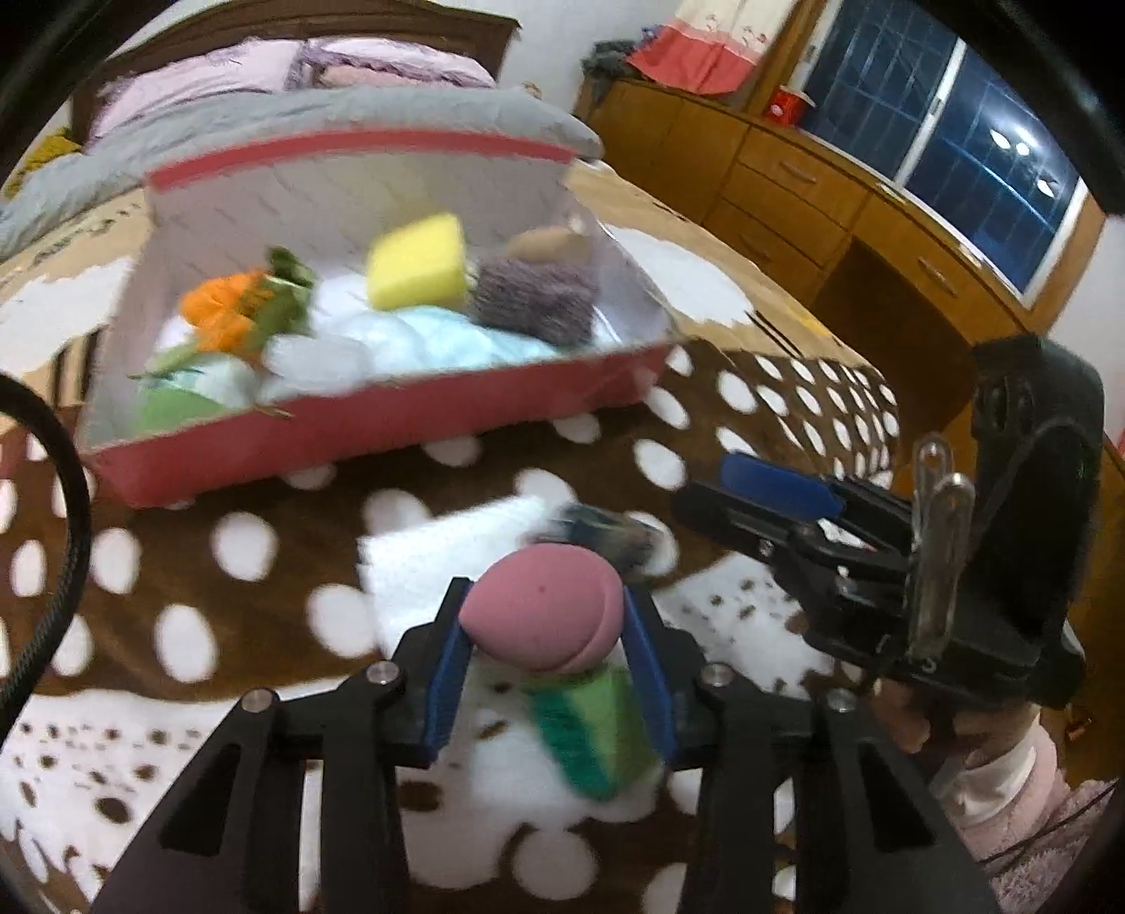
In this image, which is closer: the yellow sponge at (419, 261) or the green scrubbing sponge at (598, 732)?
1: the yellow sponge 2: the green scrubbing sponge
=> 2
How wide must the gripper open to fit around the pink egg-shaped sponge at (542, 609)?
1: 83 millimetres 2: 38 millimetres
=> 2
